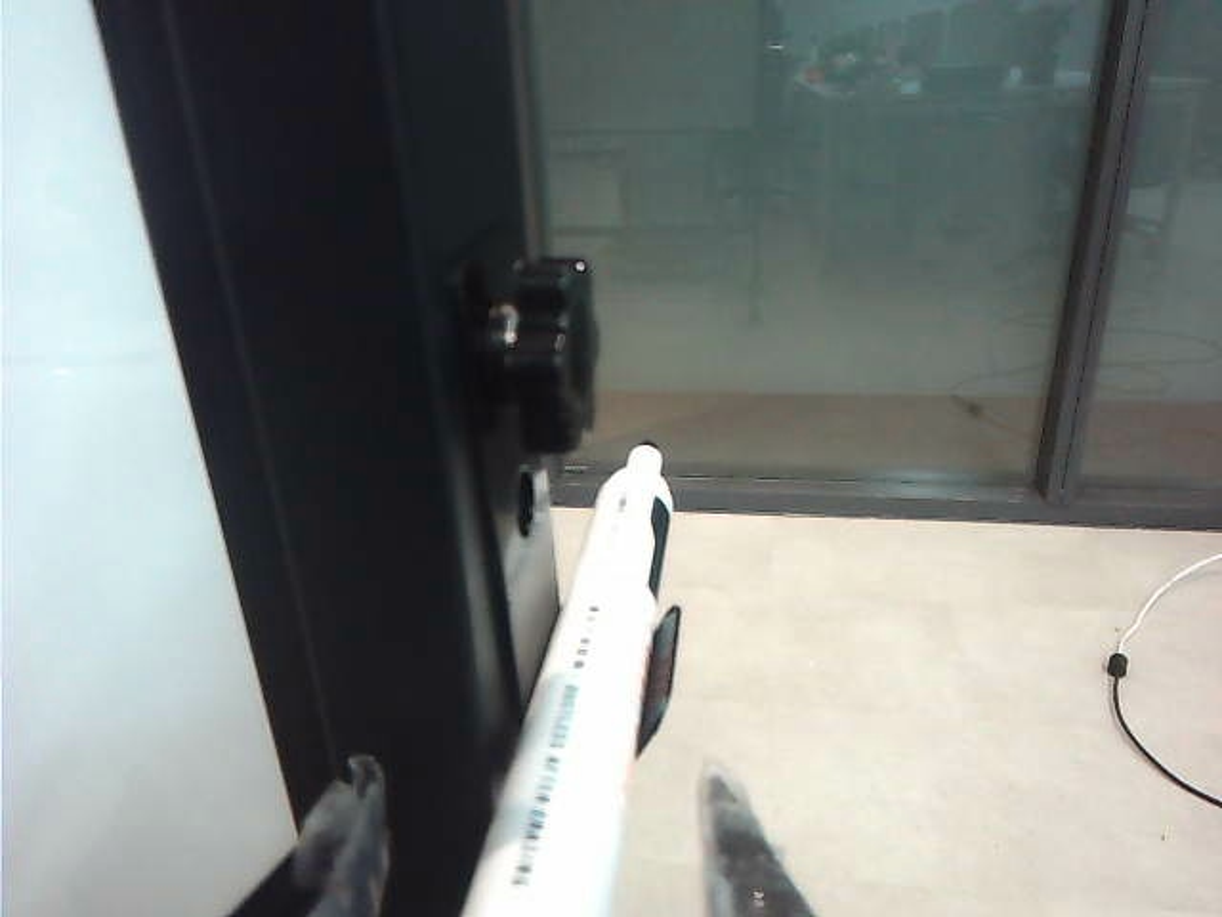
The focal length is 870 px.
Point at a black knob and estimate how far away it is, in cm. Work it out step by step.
Location: (541, 333)
Endpoints: (542, 258), (542, 451)
Size in the image = 451 - 258 = 193 px
Real size ≈ 2.2 cm
Distance = focal length · real size / size in the image = 870 · 2.2 / 193 = 9.9 cm
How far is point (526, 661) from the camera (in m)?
0.115
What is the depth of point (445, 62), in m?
0.083
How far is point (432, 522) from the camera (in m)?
0.093
